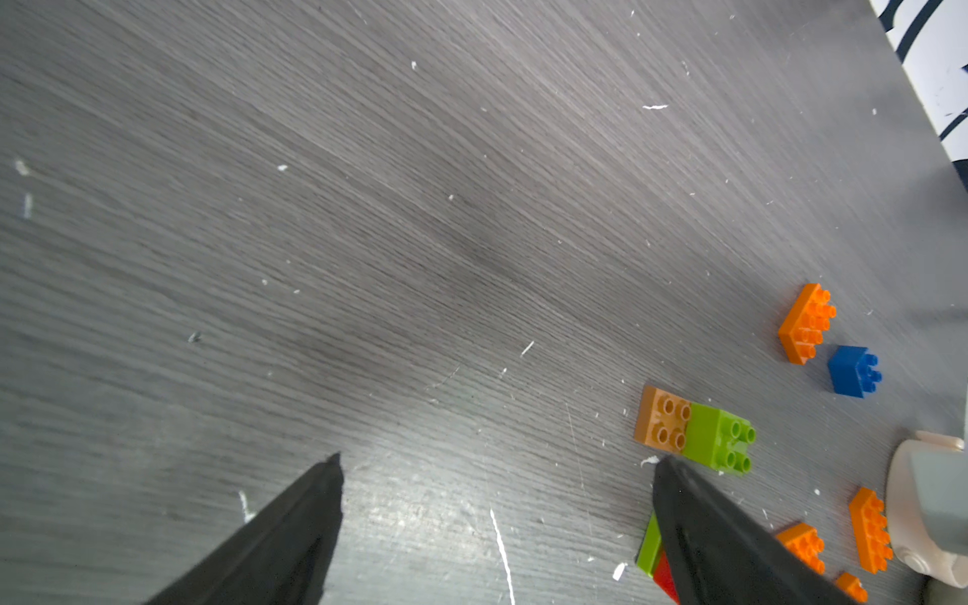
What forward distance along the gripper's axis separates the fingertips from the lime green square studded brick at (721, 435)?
7.9 cm.

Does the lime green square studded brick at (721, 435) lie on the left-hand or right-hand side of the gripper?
Right.

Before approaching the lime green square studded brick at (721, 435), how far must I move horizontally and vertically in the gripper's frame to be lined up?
13.5 cm to the right, then 7.2 cm down.

